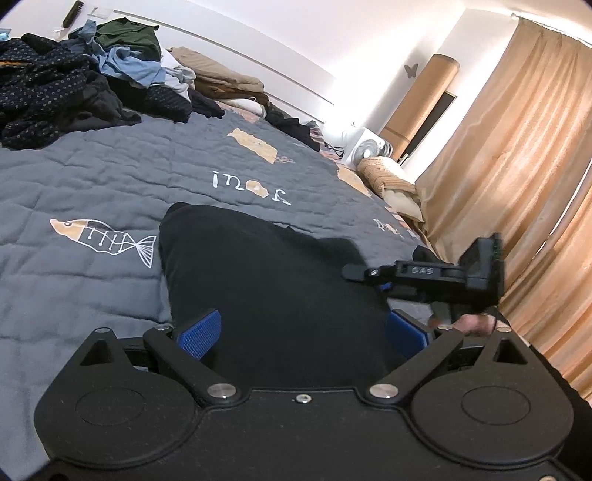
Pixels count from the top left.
I want to know how far the surface at (449, 207) is from the surface at (360, 139). Report lengths in feet. 2.7 feet
Quick one: depth of the surface at (449, 207), in feet? 5.4 feet
how far away is the surface at (461, 118) from the surface at (422, 45)
Report lengths in feet. 2.8 feet
Identify whichever of the surface at (228, 165) and the surface at (97, 320) lies farther from the camera. the surface at (228, 165)
Work out which of the surface at (178, 245) and the surface at (461, 118) is closer to the camera. the surface at (178, 245)
Could you estimate how far the surface at (422, 45) is from the camera, in feet? 6.1 feet
From the surface at (178, 245), how far is the surface at (228, 165), in feet? 1.4 feet
